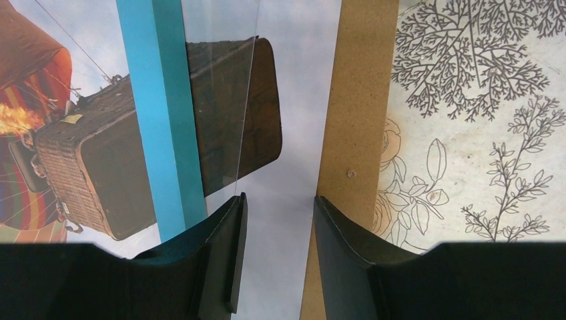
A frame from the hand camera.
[request] Gripper aimed at the blue bar at pixel (150, 17), within 4 cm?
[reply] no
[request] Robot, how far forward along the gripper's axis is the blue bar at pixel (150, 17) from your fingertips?
[reply] 5.1 cm
[request] fingers to the brown backing board at pixel (368, 16) how far
[reply] 9.4 cm
